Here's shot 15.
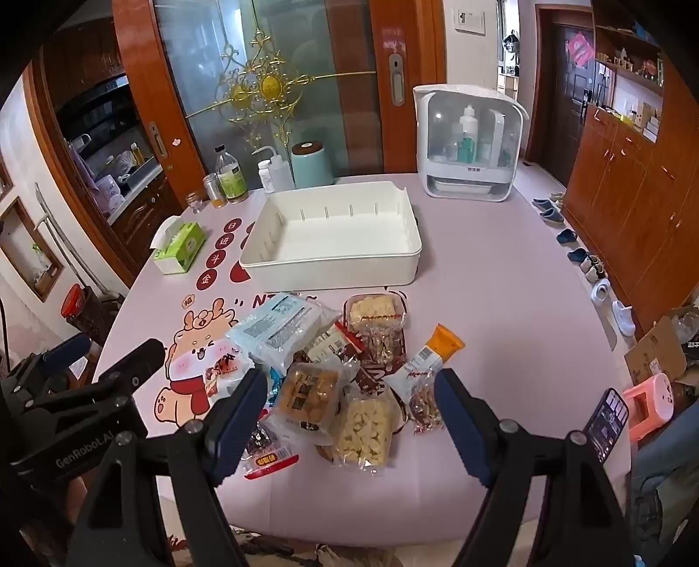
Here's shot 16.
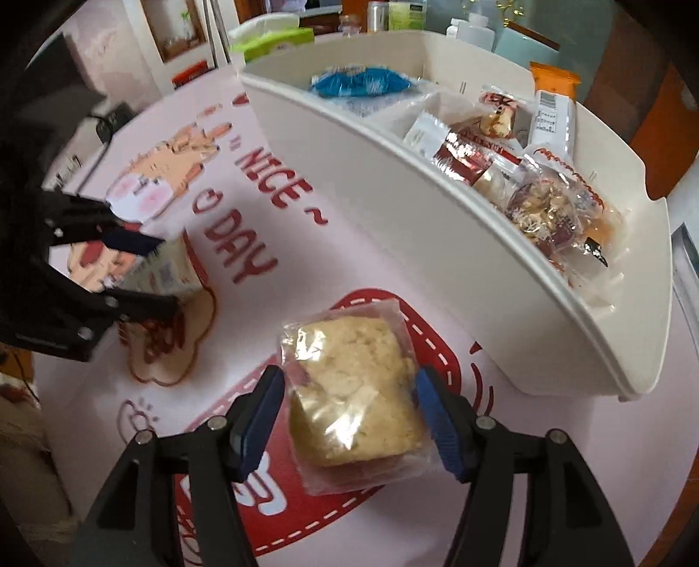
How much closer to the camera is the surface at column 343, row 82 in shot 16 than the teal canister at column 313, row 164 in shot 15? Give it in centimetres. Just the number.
50.8

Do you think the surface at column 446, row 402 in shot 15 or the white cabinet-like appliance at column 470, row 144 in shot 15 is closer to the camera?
surface at column 446, row 402 in shot 15

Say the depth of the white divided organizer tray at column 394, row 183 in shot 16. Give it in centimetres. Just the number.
10.3

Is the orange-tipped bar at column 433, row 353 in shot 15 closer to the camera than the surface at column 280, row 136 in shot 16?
nope

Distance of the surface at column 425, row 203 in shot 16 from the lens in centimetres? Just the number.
9.5

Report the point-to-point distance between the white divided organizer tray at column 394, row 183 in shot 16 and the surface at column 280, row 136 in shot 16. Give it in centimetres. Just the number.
12.1

